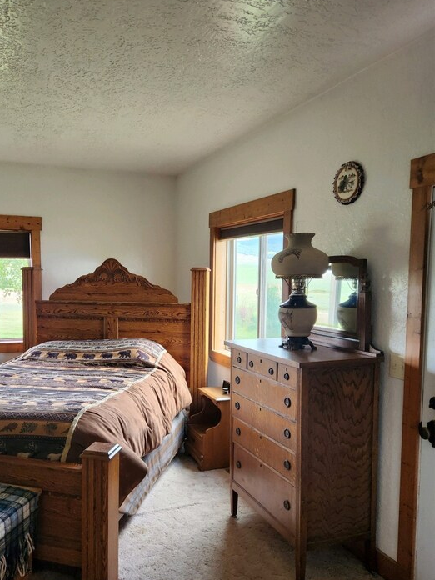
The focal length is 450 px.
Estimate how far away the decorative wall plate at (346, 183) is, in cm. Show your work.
Opposite edges: (348, 161), (348, 205)
Physical span ≈ 23.7 cm
Span in the image = 205 - 161 = 44 px
Depth = focal length · physical span / span in the image = 450 · 23.7 / 44 = 242.4 cm
